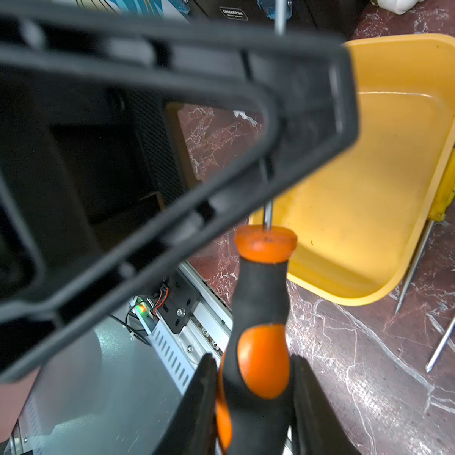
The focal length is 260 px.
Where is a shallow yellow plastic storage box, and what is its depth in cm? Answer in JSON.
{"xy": [374, 176], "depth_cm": 29.1}
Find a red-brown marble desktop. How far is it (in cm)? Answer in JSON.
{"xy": [374, 374], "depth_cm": 25.3}
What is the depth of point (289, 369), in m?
0.083
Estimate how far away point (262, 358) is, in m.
0.077
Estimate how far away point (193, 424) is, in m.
0.061
